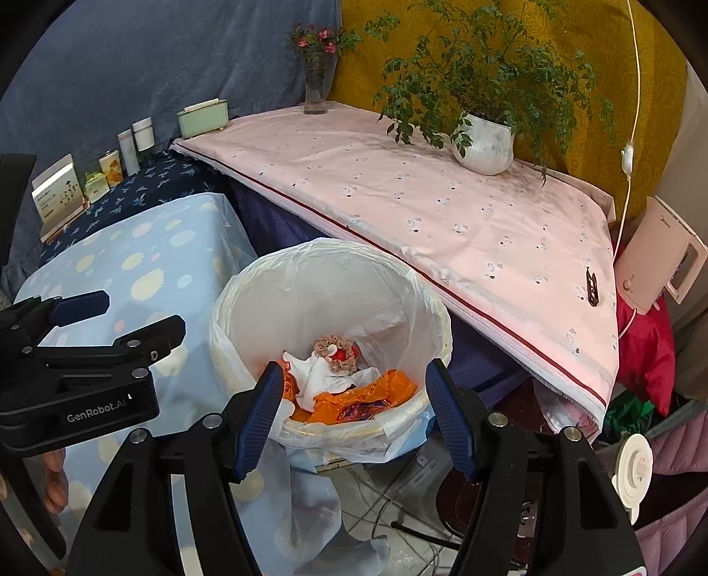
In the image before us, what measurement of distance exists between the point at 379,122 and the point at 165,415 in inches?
40.08

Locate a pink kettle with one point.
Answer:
(659, 262)

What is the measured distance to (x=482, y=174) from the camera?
1.820 ft

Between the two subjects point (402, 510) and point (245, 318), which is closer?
point (245, 318)

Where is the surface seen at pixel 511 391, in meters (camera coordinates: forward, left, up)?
(0.498, -0.335, -0.203)

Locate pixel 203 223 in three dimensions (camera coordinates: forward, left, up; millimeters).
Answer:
(417, 267, 130)

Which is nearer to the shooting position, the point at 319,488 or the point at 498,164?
the point at 319,488

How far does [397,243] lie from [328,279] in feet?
0.373

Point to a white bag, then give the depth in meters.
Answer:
(332,284), 0.392 meters

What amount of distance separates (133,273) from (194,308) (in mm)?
166

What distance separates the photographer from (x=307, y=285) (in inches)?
15.07

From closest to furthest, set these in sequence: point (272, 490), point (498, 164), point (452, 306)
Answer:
point (272, 490), point (452, 306), point (498, 164)

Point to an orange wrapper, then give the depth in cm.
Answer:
(363, 395), 34.1 cm

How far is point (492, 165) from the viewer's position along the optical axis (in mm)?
519

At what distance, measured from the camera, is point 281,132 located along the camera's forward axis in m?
0.703

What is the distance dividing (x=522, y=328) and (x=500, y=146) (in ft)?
1.506

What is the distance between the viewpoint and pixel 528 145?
0.601 metres

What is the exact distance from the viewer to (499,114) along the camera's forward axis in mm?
496

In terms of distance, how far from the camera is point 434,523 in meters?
0.647

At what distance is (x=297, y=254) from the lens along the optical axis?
0.344 metres
